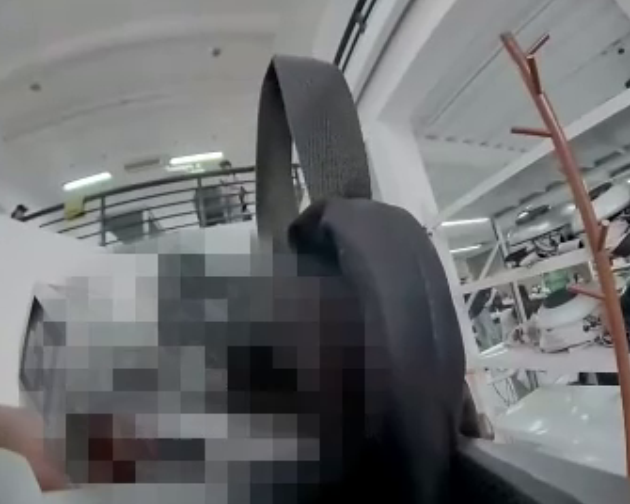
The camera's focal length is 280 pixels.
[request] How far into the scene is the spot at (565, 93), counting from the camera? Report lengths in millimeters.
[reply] ~1849 mm
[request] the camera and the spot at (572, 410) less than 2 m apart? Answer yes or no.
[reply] yes
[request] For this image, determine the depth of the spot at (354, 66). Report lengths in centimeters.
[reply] ~192.0 cm
